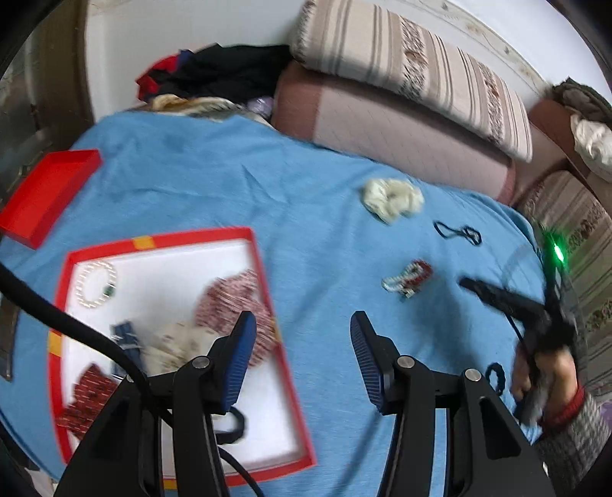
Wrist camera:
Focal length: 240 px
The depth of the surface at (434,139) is 48.2 cm.
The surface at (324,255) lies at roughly 30.8 cm from the camera.
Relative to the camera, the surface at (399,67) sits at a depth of 34.9 cm.
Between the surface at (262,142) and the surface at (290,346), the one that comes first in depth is the surface at (290,346).
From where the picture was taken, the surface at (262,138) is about 45.6 cm away.
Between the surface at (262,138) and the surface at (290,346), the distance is 42.1 cm.
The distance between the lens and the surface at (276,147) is 45.5 cm.
